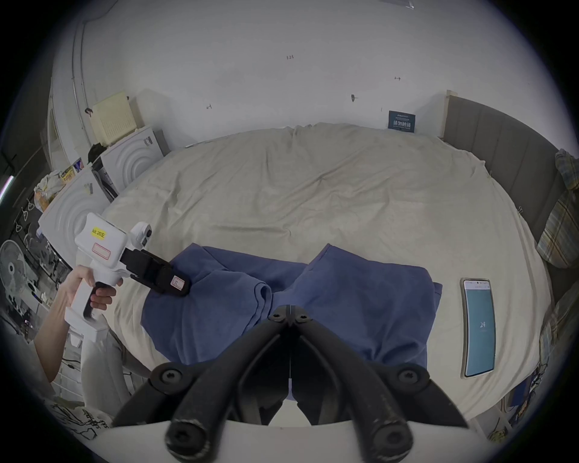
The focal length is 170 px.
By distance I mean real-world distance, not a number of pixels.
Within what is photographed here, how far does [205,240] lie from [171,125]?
1.509 m

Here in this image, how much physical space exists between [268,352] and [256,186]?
0.412 metres

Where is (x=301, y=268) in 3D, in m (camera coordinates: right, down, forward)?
(0.018, 0.053, 0.244)

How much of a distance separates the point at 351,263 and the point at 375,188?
22.1 centimetres

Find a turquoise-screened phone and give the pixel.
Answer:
[478,327]

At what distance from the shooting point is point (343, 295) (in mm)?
197

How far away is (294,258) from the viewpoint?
0.272 meters

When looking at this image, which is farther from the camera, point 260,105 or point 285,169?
point 260,105

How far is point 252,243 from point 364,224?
0.207 m

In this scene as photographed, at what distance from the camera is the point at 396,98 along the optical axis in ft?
2.183

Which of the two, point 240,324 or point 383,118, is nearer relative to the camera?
point 240,324

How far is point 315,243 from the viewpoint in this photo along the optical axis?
0.286 m

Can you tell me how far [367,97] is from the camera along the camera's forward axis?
0.724 m

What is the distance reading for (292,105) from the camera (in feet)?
2.866

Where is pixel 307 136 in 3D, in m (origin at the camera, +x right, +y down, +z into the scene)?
(0.081, -0.420, 0.682)

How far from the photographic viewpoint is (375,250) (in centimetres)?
25.6
